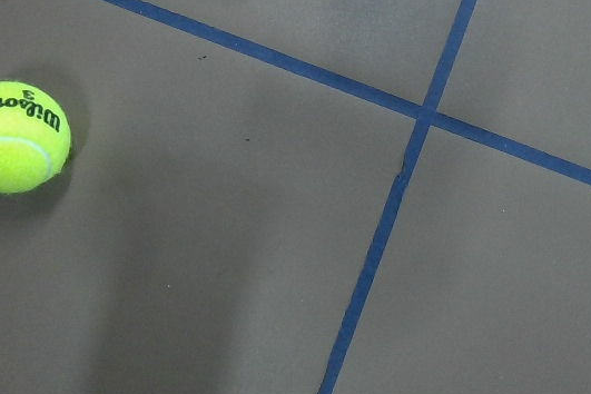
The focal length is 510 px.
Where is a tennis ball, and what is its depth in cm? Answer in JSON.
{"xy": [7, 128], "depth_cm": 29.3}
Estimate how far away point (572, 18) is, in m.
0.363
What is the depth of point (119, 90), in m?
0.356
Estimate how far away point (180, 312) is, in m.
0.348
